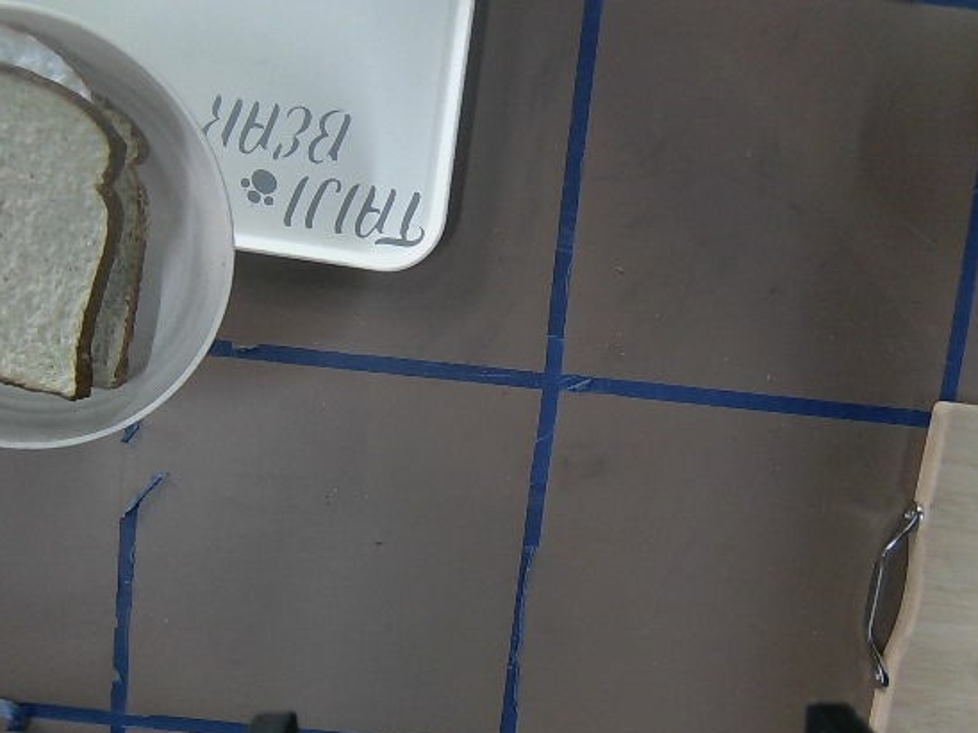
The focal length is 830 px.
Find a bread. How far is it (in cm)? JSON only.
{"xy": [20, 159], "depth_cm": 32.9}
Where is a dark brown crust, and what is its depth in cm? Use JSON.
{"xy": [82, 373], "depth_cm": 34.7}
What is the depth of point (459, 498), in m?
0.499
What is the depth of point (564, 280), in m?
0.482
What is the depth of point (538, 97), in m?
0.468
